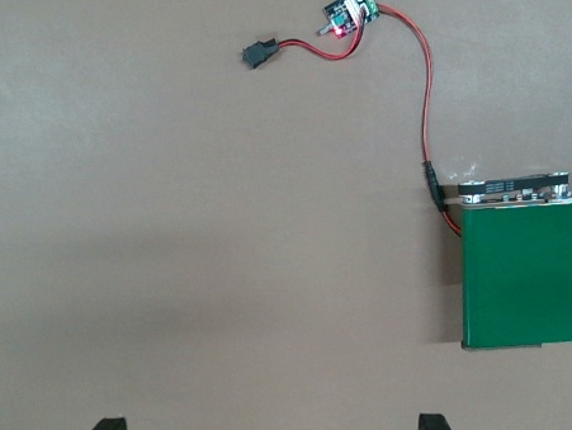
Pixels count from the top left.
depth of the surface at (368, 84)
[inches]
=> 21.2 in
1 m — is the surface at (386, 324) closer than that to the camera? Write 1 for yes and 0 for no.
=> 1
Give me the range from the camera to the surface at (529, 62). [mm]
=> 524 mm
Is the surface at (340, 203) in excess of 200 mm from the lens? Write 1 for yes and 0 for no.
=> 1
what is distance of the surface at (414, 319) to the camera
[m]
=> 0.575 m
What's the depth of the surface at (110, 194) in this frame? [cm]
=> 57.4 cm
